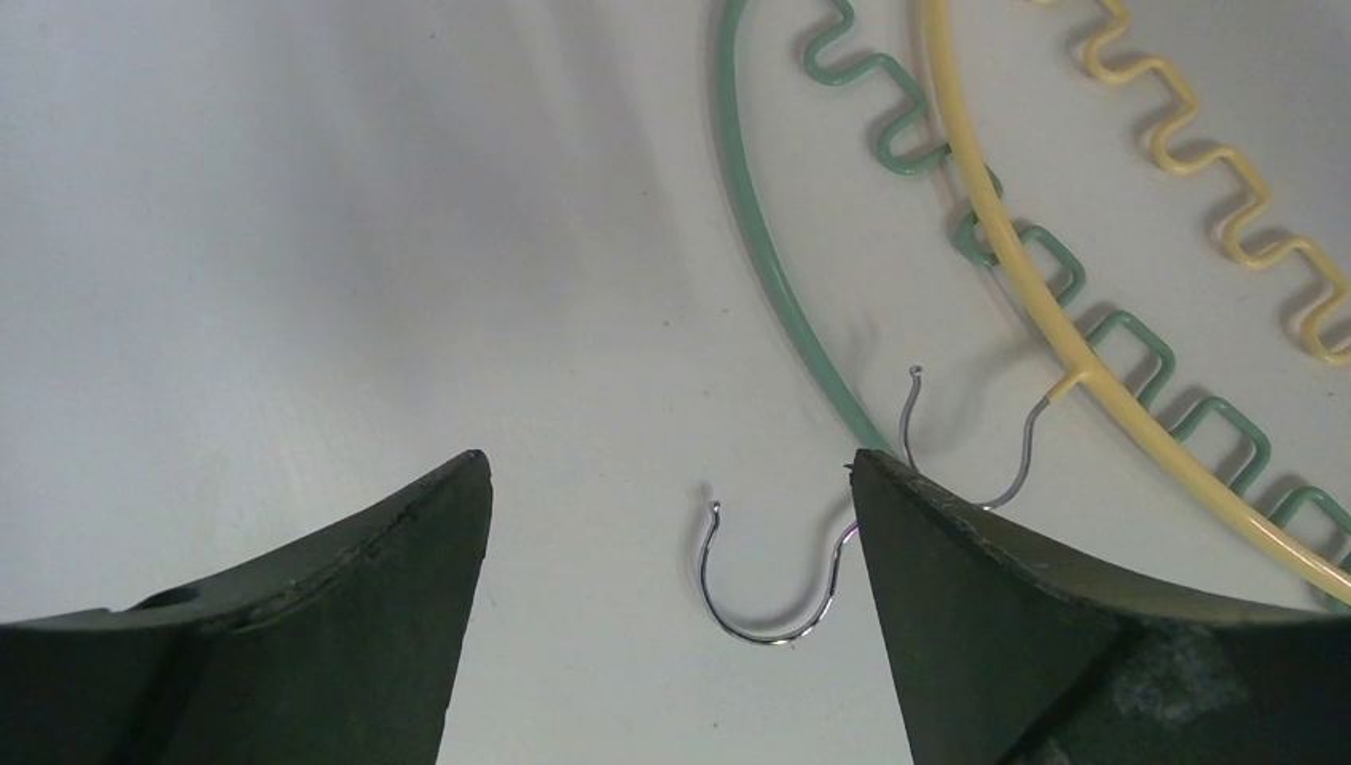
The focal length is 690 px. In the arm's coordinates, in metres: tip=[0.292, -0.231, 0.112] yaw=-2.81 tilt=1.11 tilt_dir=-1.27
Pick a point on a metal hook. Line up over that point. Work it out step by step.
Metal hook: at (791, 636)
Going straight down, the gripper lands at: (656, 498)
Offset right in the image ~ 0.048 m
Offset up in the image ~ -0.048 m
Image right, in the arm's axes = (cos(yaw), sin(yaw)) = (cos(-2.81), sin(-2.81)) = (-0.946, -0.326)
Image up, in the arm's axes = (-sin(yaw), cos(yaw)) = (0.326, -0.946)
Move = offset right * image right + offset up * image up = 0.048 * (-0.946, -0.326) + (-0.048) * (0.326, -0.946) = (-0.061, 0.030) m
Target = tip + move = (0.292, -0.231) + (-0.061, 0.030) = (0.231, -0.201) m
Length of the move = sqrt((-0.061)**2 + 0.030**2) = 0.068 m
Lined up before moving (within 0.02 m)? 0.068 >= 0.02, so no
